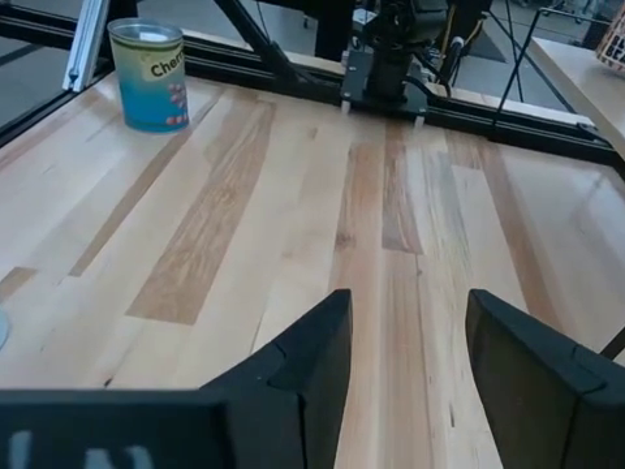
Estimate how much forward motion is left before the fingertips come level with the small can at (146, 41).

It's 34.8 centimeters.

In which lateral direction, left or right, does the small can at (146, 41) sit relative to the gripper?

I'm going with left.

